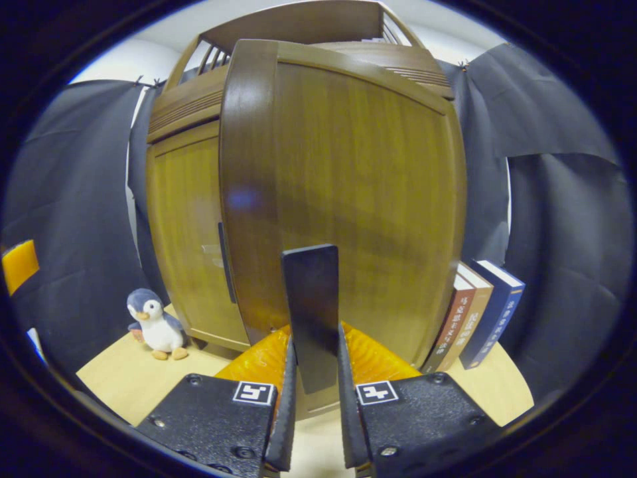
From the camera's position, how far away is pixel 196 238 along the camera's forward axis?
1.091ft

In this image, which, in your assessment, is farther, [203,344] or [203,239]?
[203,344]

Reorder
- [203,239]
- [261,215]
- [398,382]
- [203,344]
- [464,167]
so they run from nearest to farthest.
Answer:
[398,382], [261,215], [464,167], [203,239], [203,344]

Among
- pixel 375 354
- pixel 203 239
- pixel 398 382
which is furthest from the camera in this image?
pixel 203 239

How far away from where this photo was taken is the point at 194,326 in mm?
420

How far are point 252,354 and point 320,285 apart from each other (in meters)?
0.06

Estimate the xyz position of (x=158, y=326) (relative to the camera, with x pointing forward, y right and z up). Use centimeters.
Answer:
(40.0, -42.6, -26.2)

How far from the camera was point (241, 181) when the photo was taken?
12.5 centimetres

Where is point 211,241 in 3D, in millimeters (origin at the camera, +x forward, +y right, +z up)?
(328, -181, -5)

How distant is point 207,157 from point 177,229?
0.16 meters

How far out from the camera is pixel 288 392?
0.212 ft

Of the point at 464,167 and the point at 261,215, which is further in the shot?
the point at 464,167

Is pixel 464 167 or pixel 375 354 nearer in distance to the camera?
pixel 375 354

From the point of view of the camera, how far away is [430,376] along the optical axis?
6.1 centimetres

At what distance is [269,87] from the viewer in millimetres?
112

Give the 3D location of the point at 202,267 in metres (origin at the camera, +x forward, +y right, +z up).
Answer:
(0.349, -0.215, -0.060)

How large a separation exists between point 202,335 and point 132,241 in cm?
79.5

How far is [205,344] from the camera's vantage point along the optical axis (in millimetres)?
507

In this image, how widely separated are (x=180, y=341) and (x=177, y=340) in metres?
0.01

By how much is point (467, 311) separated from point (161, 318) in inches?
28.19

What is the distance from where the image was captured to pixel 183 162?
297 millimetres

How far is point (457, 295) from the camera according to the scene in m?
0.31

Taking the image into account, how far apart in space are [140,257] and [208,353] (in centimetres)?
79.0
